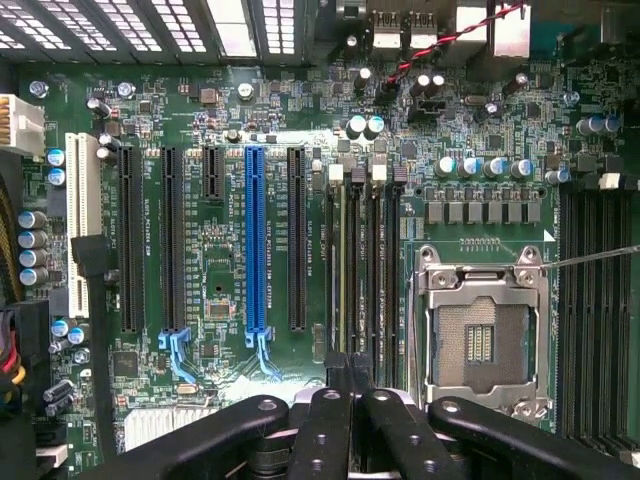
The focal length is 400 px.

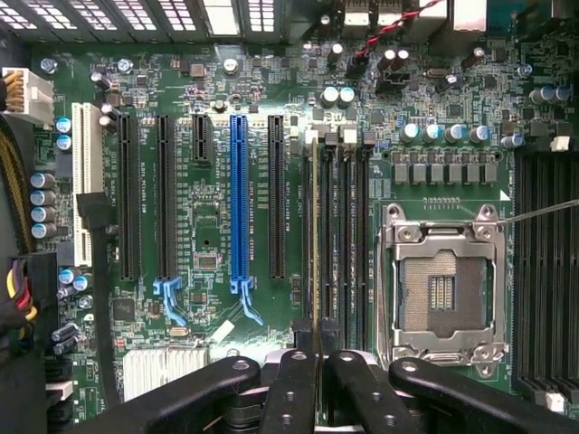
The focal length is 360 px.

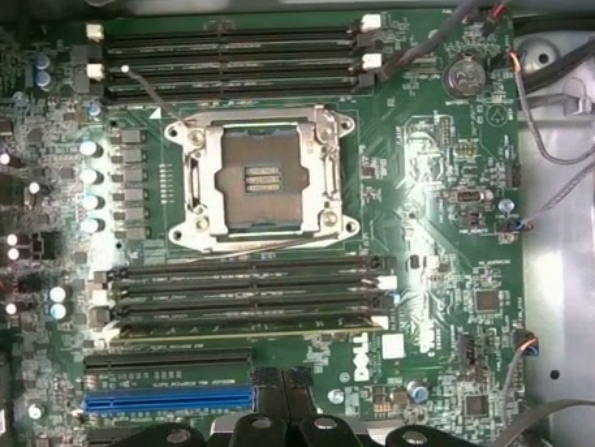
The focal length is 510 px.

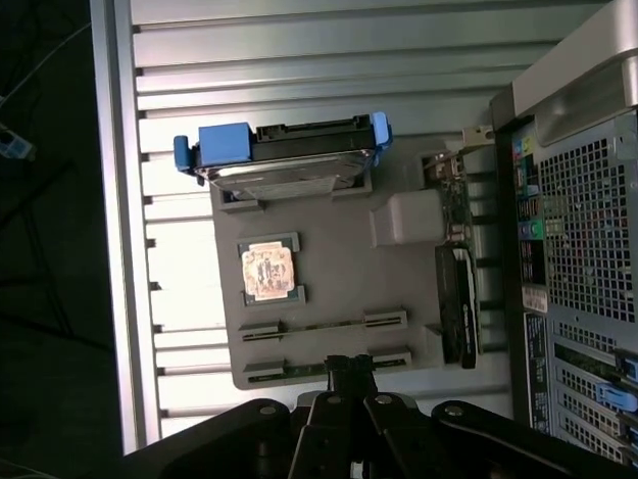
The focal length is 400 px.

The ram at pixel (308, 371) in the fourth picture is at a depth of 35.1 centimeters.
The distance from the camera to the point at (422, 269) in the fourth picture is 36.1 centimeters.
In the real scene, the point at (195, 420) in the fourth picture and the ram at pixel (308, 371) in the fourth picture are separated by 11.9 centimeters, point to point.
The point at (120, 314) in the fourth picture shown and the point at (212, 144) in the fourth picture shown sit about 23.5 centimeters from each other.
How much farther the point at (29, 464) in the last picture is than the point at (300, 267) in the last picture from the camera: 83.8 centimeters.
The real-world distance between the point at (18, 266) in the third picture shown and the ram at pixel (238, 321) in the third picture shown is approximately 12.3 centimeters.
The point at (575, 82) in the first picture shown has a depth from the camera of 20.7 centimeters.
